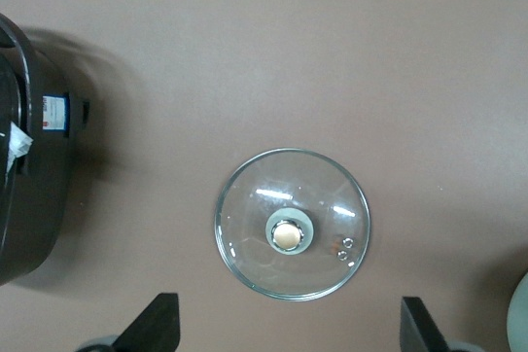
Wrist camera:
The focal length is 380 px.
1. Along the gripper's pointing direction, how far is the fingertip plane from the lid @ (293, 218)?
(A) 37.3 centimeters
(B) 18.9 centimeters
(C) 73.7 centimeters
(A) 37.3 centimeters
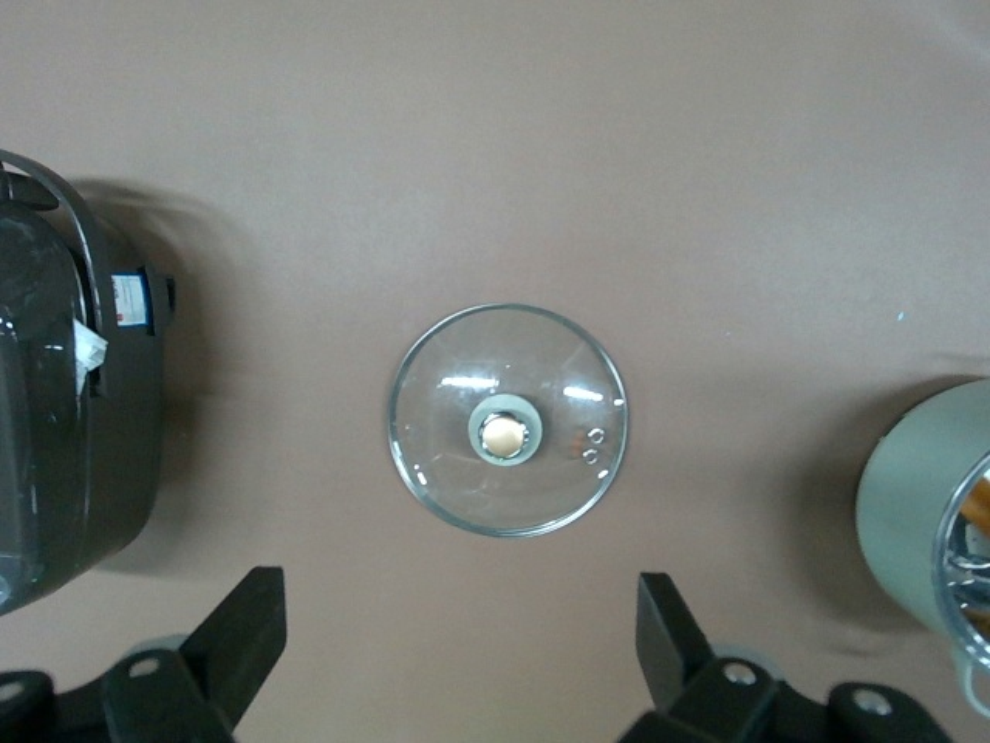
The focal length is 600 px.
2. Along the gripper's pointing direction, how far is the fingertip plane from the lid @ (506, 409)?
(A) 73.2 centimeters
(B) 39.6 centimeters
(B) 39.6 centimeters
